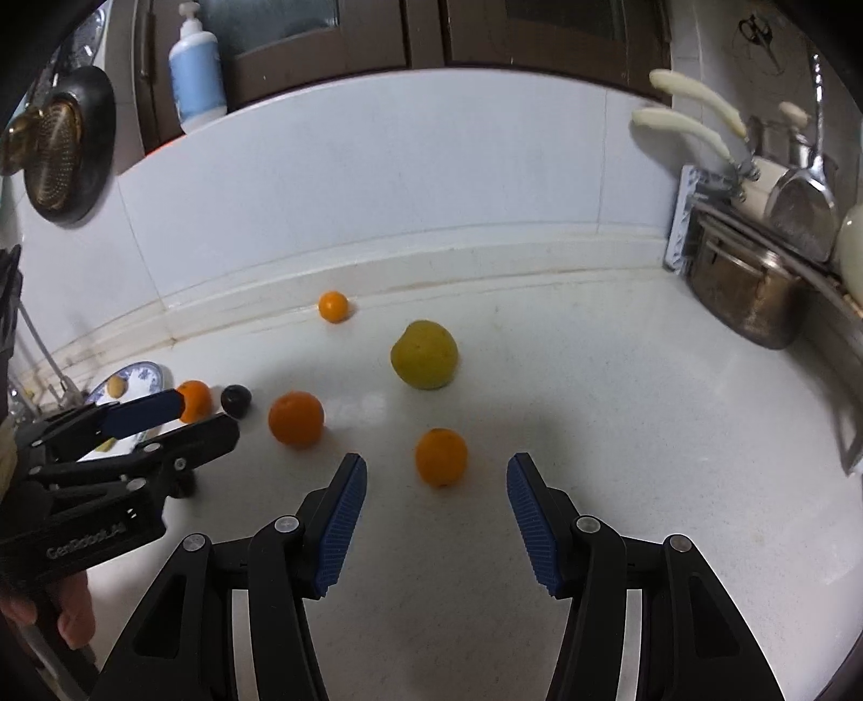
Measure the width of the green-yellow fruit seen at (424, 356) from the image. 4.7 cm
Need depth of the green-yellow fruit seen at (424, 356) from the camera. 22.7 cm
